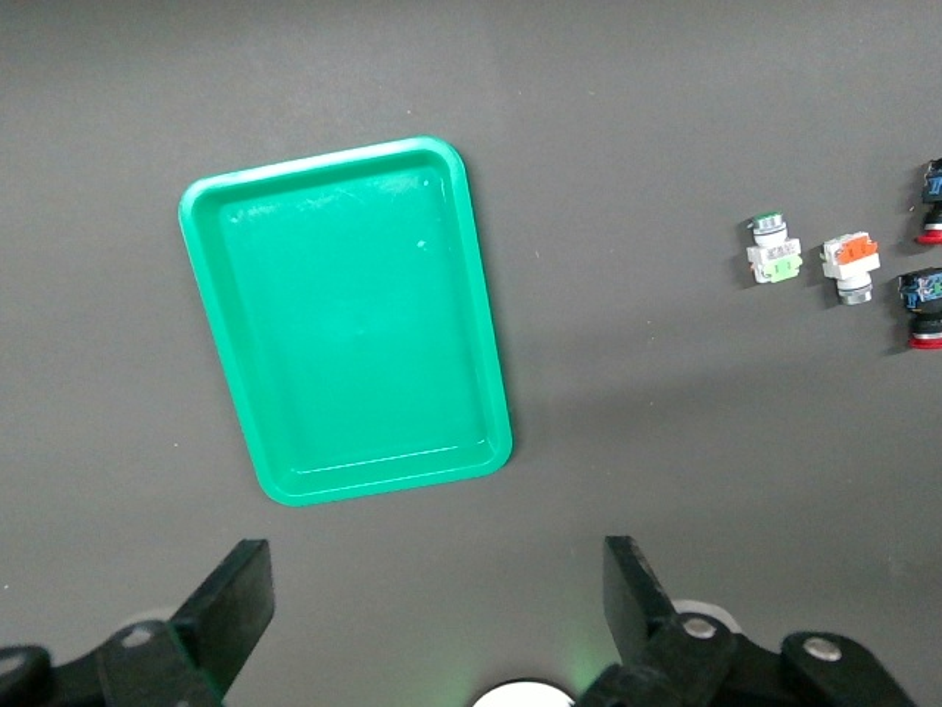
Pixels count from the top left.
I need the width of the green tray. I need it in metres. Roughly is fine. 0.26 m
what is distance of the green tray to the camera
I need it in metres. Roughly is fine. 0.57 m
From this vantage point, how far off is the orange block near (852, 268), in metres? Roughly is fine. 0.53 m
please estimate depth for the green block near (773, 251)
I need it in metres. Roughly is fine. 0.53 m
